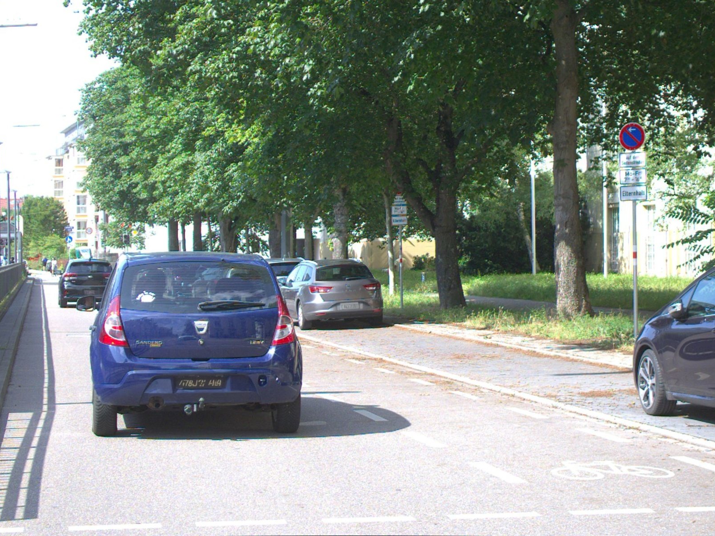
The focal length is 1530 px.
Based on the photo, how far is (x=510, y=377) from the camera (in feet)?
61.5

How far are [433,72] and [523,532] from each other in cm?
2254

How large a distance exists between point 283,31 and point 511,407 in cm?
1415

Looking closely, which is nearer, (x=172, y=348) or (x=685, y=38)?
(x=172, y=348)

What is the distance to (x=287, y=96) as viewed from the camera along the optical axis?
1219 inches

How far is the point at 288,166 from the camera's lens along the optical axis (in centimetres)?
3513

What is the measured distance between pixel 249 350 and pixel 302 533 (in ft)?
12.0

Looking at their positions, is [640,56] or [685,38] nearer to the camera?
[685,38]

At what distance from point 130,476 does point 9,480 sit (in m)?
0.78

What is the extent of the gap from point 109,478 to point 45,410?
4654 millimetres

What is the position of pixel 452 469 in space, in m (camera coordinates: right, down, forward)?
(0.65, 1.37, 10.50)

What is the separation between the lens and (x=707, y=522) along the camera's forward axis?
848 centimetres

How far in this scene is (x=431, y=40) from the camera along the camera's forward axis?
2604 centimetres

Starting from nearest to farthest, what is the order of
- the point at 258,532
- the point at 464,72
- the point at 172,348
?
the point at 258,532 < the point at 172,348 < the point at 464,72

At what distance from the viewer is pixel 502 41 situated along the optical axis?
2797cm

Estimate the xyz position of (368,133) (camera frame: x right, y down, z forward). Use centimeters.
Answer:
(26, -313, 3570)

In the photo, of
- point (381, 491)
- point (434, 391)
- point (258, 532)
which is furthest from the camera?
point (434, 391)

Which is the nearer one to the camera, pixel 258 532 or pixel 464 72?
pixel 258 532

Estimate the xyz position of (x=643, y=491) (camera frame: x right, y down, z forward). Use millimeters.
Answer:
(1787, 1383, 9574)

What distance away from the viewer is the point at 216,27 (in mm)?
29822

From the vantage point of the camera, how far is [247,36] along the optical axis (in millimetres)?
30035

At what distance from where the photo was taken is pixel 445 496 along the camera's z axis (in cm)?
933

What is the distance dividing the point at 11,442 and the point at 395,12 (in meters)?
17.0
